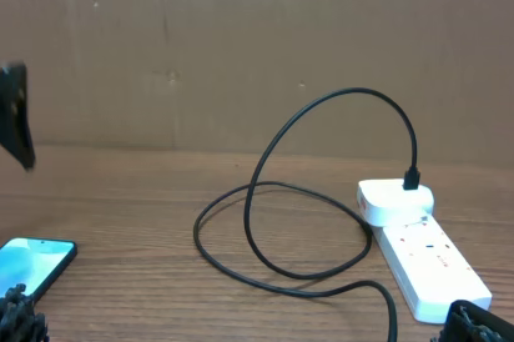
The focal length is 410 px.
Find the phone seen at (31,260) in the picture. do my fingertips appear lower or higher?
Lower

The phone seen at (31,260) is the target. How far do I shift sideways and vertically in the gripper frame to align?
Left by 207 mm and down by 165 mm

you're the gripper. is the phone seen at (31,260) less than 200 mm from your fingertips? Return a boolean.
False

